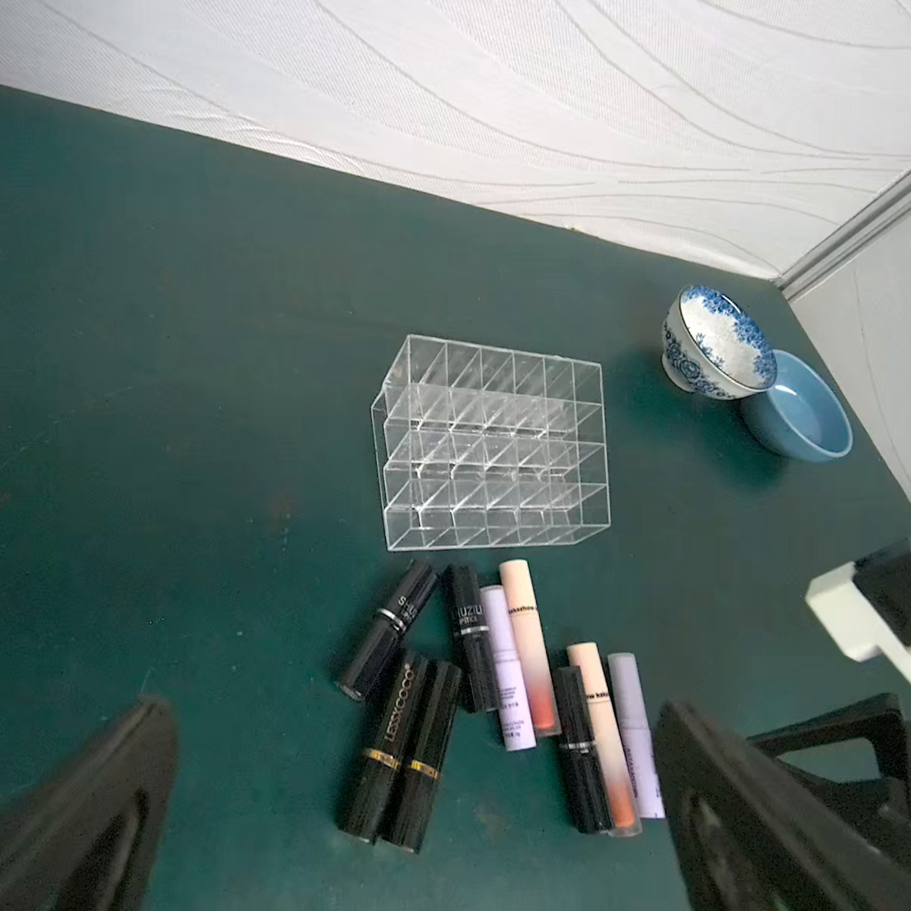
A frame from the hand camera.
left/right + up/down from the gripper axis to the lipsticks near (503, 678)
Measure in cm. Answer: Right: 4.9cm, down: 15.0cm.
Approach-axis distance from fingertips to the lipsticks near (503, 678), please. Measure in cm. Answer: 13.5cm.
